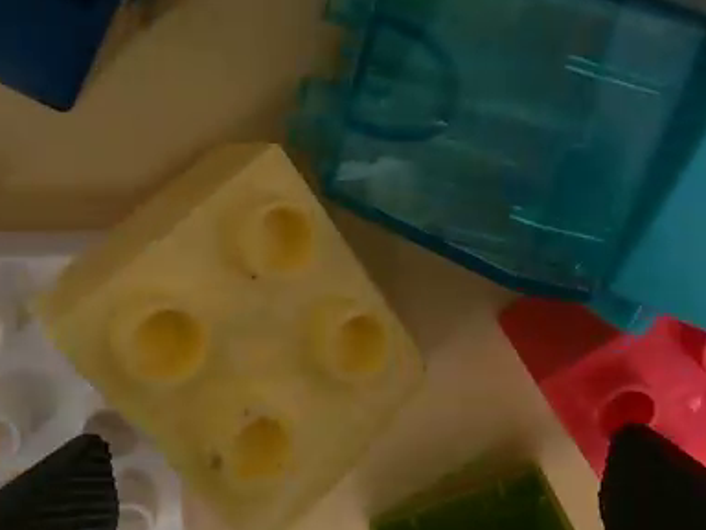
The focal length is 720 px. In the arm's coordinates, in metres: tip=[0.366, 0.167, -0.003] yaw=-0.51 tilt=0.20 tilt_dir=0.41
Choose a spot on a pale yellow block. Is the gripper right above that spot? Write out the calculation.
Pale yellow block: at (234, 346)
Going straight down, the gripper lands at: (359, 469)
Offset right in the image ~ -0.015 m
Offset up in the image ~ 0.019 m
Image right, in the arm's axes = (cos(yaw), sin(yaw)) = (cos(-0.51), sin(-0.51)) = (0.873, -0.488)
Image up, in the arm's axes = (-sin(yaw), cos(yaw)) = (0.488, 0.873)
Move = offset right * image right + offset up * image up = -0.015 * (0.873, -0.488) + 0.019 * (0.488, 0.873) = (-0.004, 0.024) m
Goal = tip + move = (0.366, 0.167) + (-0.004, 0.024) = (0.362, 0.191) m
Length of the move = sqrt((-0.004)**2 + 0.024**2) = 0.024 m
Lined up (within 0.02 m)? 0.024 >= 0.02, so no
